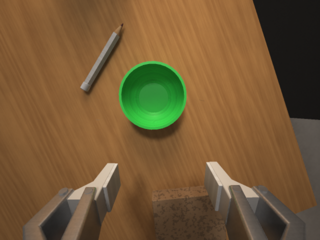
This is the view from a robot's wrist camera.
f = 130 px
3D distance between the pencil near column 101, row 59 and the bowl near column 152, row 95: 8.2 cm
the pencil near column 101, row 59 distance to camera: 17.3 cm
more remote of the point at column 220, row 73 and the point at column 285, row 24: The point at column 285, row 24
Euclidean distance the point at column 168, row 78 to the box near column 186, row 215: 19.0 cm
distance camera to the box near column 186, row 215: 18.2 cm
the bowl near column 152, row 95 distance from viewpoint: 18.5 cm
